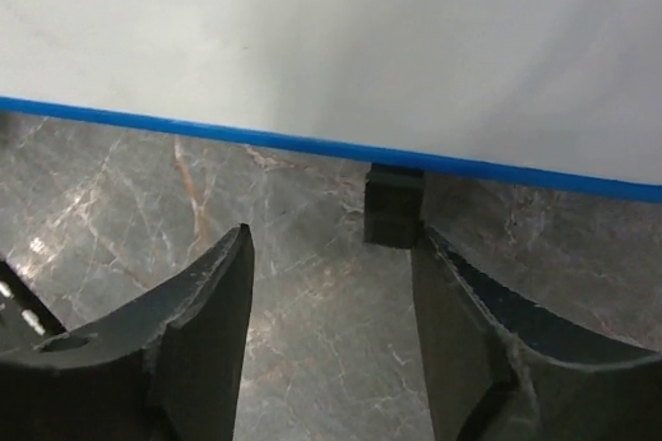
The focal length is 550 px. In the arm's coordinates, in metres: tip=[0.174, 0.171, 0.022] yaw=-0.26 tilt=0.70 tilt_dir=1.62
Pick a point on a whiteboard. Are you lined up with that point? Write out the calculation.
Whiteboard: at (579, 22)
Where the gripper would land if lowered straight down: (346, 221)
Gap right in the picture: about 0.051 m
Gap up in the picture: about 0.054 m
Picture right, in the arm's axes = (cos(yaw), sin(yaw)) = (cos(-0.26), sin(-0.26)) = (0.966, -0.257)
Picture up, in the arm's axes = (-sin(yaw), cos(yaw)) = (0.257, 0.966)
Move = gap right * picture right + gap up * picture up = 0.051 * (0.966, -0.257) + 0.054 * (0.257, 0.966) = (0.063, 0.039) m
New position = tip + move = (0.174, 0.171) + (0.063, 0.039) = (0.237, 0.210) m
Length of the move = sqrt(0.063^2 + 0.039^2) = 0.074 m
Lined up (within 0.02 m)? 0.074 >= 0.02, so no
